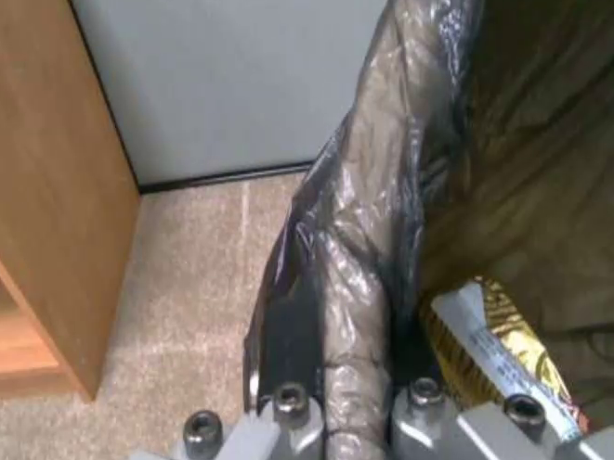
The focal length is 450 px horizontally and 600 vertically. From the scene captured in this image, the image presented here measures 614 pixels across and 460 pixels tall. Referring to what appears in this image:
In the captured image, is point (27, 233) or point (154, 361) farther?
point (154, 361)

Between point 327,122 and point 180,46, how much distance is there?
236 mm

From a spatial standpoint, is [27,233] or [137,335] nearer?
[27,233]

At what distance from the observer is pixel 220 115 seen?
72.9cm

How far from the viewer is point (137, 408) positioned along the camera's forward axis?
1.920 ft

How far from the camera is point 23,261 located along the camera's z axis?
0.488 m

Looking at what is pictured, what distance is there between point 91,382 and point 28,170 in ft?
0.744

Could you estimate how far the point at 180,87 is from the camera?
2.294 ft

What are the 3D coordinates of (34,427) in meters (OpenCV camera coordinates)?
(-0.363, 0.197, 0.586)

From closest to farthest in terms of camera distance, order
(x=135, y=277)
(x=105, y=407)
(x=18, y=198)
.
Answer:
(x=18, y=198), (x=105, y=407), (x=135, y=277)

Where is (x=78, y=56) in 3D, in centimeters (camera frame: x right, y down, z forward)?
(-31.4, -17.9, 63.2)

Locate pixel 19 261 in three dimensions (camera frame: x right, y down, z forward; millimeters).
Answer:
(-309, 26, 480)

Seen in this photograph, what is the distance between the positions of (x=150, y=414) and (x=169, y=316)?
0.391ft

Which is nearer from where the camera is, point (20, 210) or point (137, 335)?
point (20, 210)

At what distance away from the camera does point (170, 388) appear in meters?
0.596

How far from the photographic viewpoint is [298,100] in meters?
0.716

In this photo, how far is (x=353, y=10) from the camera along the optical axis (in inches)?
25.08

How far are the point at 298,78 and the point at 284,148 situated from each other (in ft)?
0.337

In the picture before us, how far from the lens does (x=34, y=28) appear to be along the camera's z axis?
539mm

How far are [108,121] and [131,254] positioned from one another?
16.1 cm

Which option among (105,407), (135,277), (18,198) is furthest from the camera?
(135,277)

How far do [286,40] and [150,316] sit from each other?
1.175ft

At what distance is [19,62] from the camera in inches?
19.99
